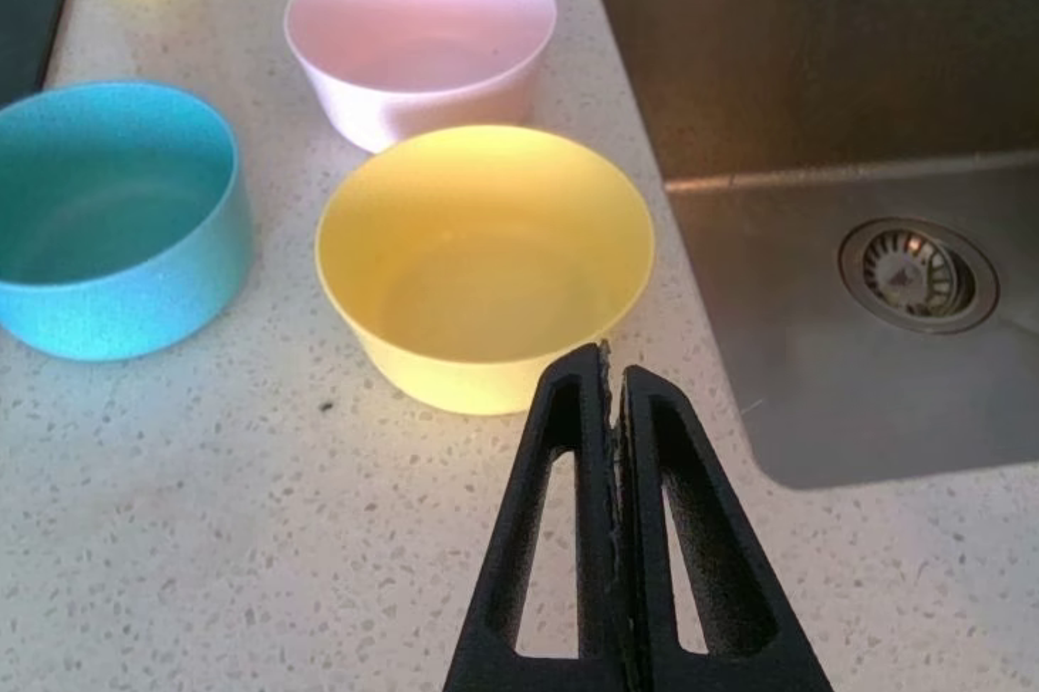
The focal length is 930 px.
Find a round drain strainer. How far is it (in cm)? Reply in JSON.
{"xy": [918, 276], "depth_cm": 67.8}
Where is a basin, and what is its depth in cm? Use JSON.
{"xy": [1032, 130], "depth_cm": 73.4}
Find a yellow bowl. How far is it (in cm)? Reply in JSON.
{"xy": [483, 236], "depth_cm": 37.9}
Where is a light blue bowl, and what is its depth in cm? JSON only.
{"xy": [85, 215], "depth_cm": 38.4}
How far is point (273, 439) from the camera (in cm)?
33.5
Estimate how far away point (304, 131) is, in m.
0.431
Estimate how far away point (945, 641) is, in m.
0.291
